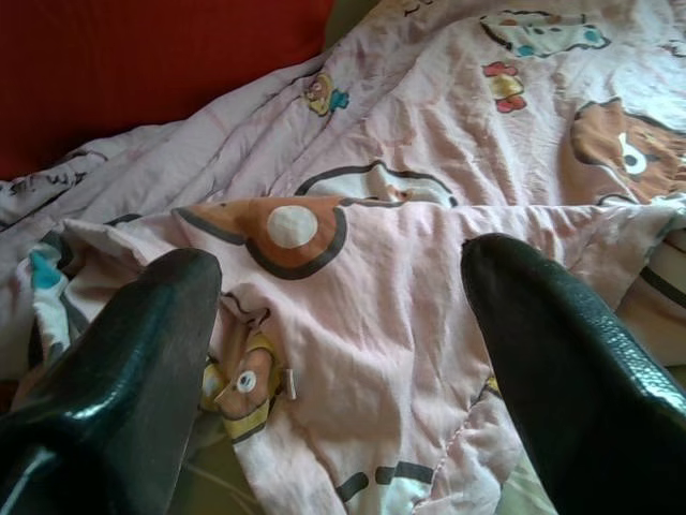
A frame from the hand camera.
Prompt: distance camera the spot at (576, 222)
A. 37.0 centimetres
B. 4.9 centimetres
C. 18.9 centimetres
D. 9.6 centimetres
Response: A.

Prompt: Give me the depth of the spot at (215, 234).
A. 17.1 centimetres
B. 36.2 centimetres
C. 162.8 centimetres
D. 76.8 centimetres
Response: B.

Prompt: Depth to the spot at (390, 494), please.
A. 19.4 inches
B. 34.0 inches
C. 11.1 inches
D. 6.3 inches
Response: C.

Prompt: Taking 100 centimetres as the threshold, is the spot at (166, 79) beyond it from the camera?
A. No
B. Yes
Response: A.

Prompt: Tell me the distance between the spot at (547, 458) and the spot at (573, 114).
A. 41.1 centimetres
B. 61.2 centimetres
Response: B.

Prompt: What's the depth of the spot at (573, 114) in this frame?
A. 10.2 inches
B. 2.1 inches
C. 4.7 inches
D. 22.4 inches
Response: D.

